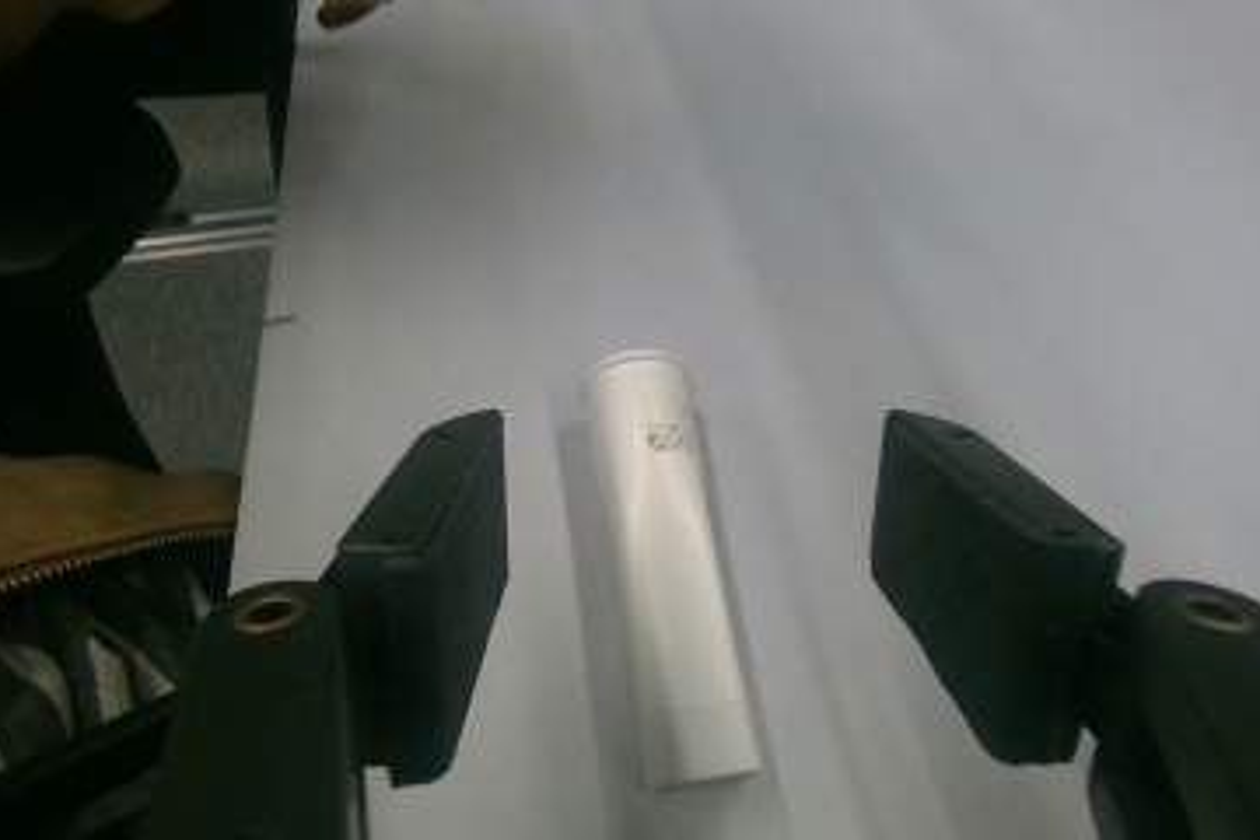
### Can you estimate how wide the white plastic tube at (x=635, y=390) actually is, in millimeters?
About 19 millimeters

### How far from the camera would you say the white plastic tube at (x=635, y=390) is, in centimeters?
About 16.8 centimeters

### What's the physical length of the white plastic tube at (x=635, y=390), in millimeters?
About 87 millimeters

